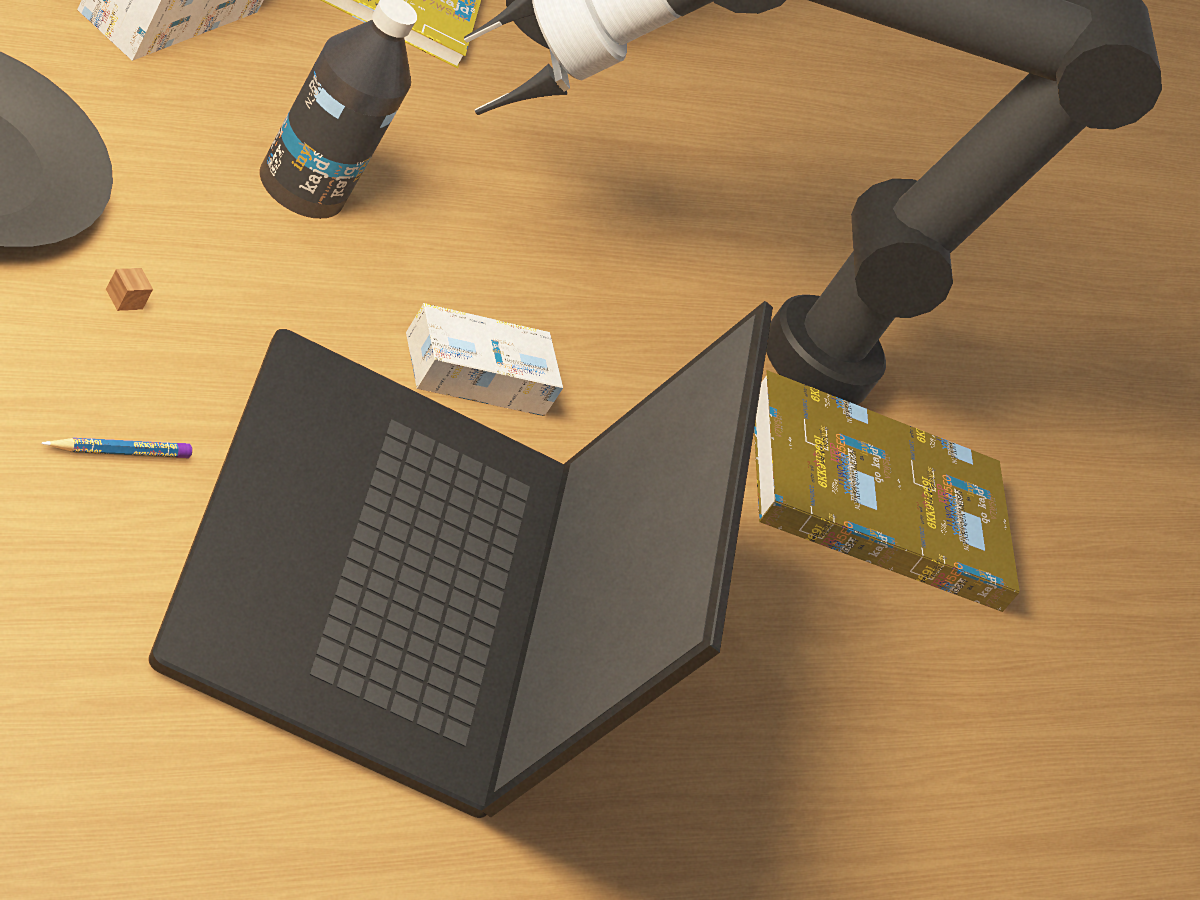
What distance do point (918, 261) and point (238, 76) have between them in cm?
55.1

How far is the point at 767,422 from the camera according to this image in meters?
2.161

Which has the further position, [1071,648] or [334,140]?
[1071,648]

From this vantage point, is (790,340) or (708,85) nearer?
(790,340)

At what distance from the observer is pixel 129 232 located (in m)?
1.985

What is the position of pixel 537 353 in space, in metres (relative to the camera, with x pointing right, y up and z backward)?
(-0.046, 0.072, -2.057)

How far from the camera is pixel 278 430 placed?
190.0cm

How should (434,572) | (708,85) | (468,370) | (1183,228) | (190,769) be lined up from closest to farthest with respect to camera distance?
(190,769) < (434,572) < (468,370) < (708,85) < (1183,228)

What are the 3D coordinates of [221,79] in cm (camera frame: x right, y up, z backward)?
(-29.5, 28.9, -215.8)

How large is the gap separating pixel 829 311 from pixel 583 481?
34.4 centimetres

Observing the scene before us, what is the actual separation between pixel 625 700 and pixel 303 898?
227mm

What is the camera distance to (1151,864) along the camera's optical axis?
204.6 cm

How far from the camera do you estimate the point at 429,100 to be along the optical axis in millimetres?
2272

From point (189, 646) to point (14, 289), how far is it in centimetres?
31.7

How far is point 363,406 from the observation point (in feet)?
6.425

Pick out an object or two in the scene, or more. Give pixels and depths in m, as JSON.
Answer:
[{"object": "laptop", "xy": [461, 568], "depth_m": 1.891}, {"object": "pencil", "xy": [123, 447], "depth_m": 1.824}]

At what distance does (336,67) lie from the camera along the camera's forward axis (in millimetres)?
2014

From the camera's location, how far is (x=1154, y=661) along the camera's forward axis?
2.219 metres
